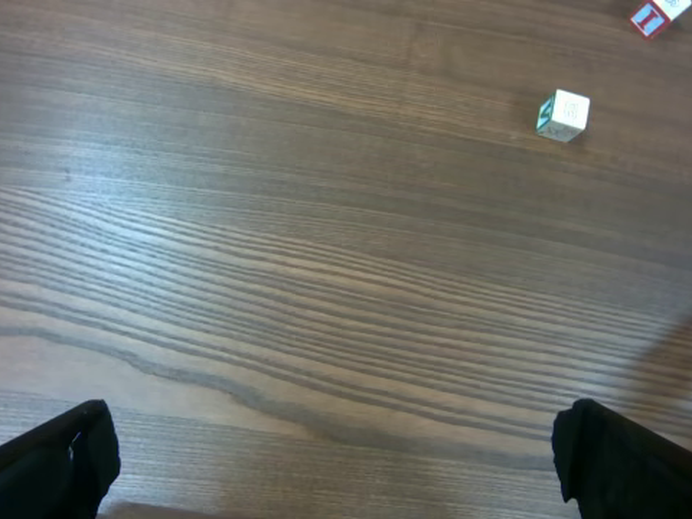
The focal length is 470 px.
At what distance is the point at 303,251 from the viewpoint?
1.244 feet

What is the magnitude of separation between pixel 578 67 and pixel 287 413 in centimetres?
40.2

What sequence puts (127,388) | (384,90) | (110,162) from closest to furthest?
1. (127,388)
2. (110,162)
3. (384,90)

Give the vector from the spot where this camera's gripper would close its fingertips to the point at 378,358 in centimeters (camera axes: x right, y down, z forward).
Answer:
(2.7, 4.4, 27.5)

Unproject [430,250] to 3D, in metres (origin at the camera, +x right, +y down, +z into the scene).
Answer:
(0.070, -0.008, 0.390)

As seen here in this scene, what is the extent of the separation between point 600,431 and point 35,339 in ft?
1.265

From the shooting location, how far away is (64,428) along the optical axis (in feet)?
0.262

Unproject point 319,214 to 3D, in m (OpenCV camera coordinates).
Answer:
(-0.022, -0.037, 0.386)

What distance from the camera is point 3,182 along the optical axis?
0.365 metres

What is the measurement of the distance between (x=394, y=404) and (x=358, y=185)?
18.0 centimetres

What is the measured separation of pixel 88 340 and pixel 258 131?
0.698ft

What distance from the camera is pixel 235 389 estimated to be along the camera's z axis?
0.356 m

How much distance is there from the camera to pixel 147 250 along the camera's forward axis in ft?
1.205

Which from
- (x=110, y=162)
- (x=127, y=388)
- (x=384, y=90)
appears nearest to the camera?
(x=127, y=388)

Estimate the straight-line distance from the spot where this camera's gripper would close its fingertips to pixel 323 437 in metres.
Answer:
0.280

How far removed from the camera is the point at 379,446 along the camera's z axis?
35.9 cm

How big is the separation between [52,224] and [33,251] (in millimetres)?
25

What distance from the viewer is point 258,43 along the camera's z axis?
16.02 inches

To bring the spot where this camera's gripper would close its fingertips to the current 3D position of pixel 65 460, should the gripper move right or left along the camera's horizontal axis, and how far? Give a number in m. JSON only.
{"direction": "left", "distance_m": 0.046}

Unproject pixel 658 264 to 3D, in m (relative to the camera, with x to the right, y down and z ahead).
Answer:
(0.272, 0.004, 0.407)

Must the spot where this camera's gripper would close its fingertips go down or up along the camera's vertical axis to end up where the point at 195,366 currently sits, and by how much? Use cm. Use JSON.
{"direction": "down", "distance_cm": 4.8}

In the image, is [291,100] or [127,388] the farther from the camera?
[291,100]

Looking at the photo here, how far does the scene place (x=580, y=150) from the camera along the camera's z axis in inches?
16.50

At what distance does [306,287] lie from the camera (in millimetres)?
375

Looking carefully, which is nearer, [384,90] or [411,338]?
[411,338]

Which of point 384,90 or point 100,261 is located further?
point 384,90

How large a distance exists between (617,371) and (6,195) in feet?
1.687
